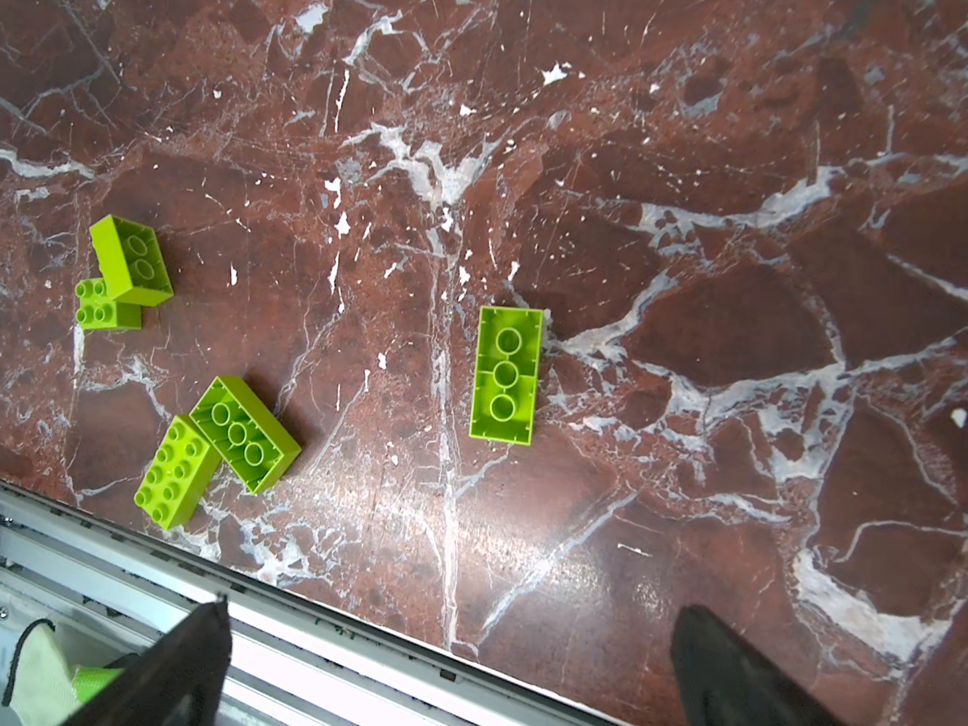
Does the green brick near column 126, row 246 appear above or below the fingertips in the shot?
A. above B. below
A.

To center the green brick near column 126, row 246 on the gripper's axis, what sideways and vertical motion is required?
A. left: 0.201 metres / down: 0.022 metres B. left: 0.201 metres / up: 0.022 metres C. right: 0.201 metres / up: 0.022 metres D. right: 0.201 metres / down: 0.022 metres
B.

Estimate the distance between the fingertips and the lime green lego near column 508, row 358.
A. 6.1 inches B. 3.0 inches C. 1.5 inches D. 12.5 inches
A.

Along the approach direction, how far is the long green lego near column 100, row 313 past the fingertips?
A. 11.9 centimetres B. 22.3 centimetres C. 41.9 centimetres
B.

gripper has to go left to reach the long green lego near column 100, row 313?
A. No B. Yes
B.

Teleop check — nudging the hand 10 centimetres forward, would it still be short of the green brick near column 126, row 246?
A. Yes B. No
A.

